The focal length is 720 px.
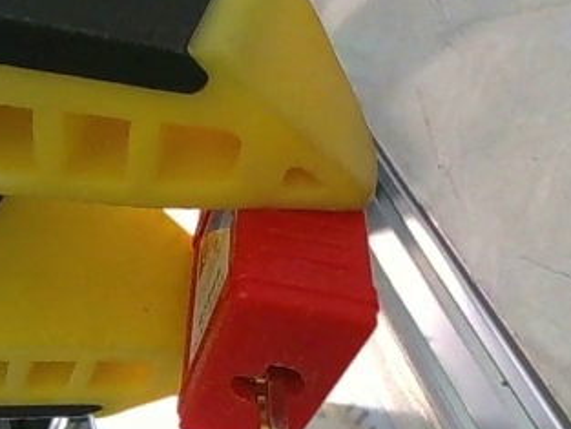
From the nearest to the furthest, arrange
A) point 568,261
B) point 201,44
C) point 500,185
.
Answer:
point 201,44, point 568,261, point 500,185

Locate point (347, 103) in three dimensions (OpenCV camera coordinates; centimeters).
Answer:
(0.9, -1.6, 10.5)

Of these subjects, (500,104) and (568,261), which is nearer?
(568,261)

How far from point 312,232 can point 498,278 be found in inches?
10.68

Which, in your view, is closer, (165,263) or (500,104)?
(165,263)

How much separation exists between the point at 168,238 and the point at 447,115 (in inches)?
11.13

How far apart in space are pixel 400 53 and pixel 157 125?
1.202 ft

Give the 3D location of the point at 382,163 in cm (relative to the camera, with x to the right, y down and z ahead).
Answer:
(5.8, -3.0, 43.4)

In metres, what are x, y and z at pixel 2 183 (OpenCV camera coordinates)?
(-0.034, -0.004, 0.087)

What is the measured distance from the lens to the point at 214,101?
0.276ft

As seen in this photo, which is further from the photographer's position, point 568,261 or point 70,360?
point 568,261

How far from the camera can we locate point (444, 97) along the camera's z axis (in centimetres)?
39.7

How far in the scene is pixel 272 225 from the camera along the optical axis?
0.098 meters

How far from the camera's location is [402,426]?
391 millimetres

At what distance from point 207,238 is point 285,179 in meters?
0.031

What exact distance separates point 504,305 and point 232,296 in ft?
0.921

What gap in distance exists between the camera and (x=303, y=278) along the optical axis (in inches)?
3.66

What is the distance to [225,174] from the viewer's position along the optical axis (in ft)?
0.312

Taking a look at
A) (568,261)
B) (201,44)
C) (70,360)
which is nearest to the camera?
(201,44)

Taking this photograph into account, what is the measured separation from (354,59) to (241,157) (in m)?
0.391

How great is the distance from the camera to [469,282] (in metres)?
0.365

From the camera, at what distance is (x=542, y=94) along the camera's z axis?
1.124 feet

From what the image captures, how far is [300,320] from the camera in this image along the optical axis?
0.092 metres
